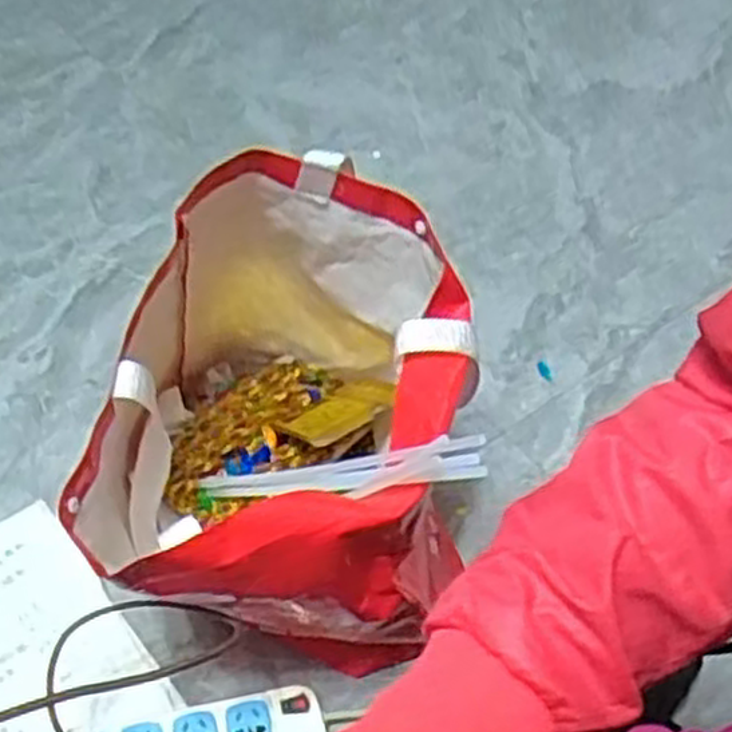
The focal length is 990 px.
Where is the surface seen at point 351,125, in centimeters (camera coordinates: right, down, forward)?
(-1.8, -26.8, 118.2)

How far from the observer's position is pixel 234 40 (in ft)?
4.13

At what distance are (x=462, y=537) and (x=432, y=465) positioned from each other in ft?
0.91

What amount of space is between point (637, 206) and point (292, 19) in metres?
0.49

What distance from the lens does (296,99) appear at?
1.20 metres

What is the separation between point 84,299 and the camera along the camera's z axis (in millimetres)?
1023

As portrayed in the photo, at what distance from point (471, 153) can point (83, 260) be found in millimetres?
446

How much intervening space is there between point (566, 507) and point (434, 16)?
3.417 feet

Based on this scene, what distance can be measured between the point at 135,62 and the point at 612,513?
3.443 ft

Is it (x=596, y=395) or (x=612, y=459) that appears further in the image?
(x=596, y=395)

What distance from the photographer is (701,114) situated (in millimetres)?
1226

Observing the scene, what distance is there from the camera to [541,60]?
127.7cm

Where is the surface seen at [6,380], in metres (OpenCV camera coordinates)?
(-0.350, 0.015, 0.963)

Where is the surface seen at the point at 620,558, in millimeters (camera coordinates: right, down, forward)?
(90, 68, 350)

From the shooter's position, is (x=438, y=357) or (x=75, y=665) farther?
(x=75, y=665)

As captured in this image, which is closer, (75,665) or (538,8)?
(75,665)

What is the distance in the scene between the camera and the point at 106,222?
42.67 inches

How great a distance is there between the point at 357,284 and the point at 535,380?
285mm

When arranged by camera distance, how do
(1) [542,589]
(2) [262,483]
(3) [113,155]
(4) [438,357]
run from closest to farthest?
(1) [542,589], (4) [438,357], (2) [262,483], (3) [113,155]

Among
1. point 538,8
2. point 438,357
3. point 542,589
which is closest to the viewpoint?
point 542,589

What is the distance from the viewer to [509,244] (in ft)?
3.58

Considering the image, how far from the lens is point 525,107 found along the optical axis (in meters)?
1.22

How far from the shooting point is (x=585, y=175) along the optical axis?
45.48 inches
